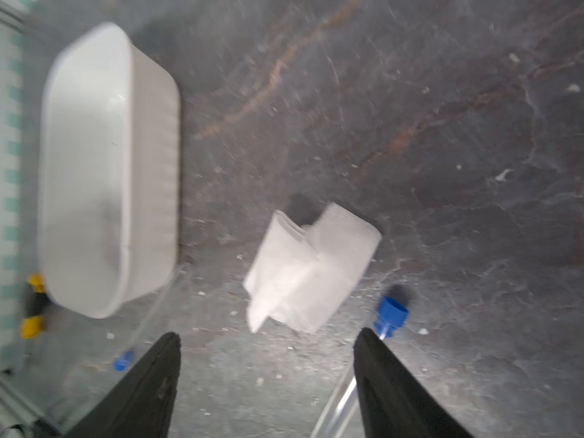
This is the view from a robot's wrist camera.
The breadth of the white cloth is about 75 millimetres.
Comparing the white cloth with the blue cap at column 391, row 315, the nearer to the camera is the blue cap.
